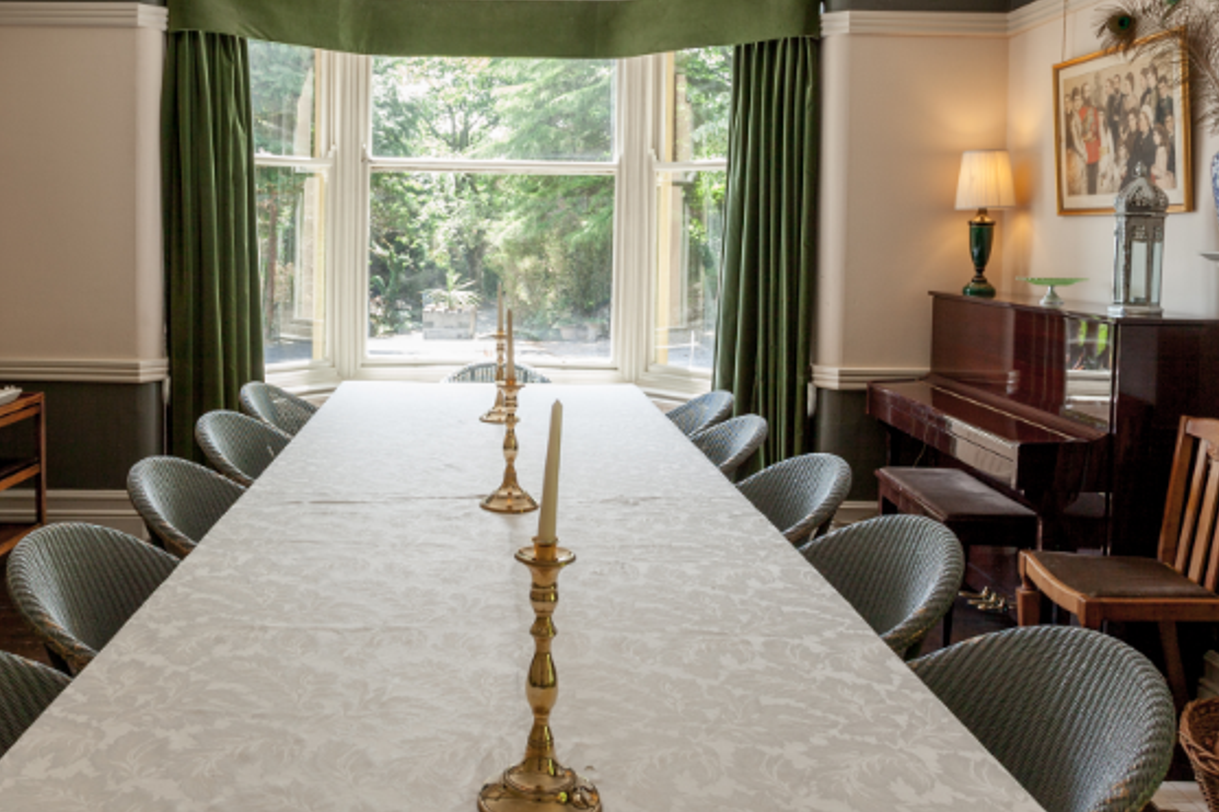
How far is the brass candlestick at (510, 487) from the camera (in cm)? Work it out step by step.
Edge pixels: (496, 382), (517, 513)
Physical span ~ 27.1 cm
Span in the image = sqrt((517 - 496)**2 + (513 - 382)**2) = 133 px
Focal length ~ 1140 px
Depth = focal length * physical span / span in the image = 1140 * 27.1 / 133 = 232.3 cm
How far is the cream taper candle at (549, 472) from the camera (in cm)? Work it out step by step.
Edge pixels: (552, 405), (546, 545)
Physical span ~ 13.8 cm
Span in the image = sqrt((552 - 546)**2 + (545 - 405)**2) = 140 px
Depth = focal length * physical span / span in the image = 1140 * 13.8 / 140 = 112.4 cm
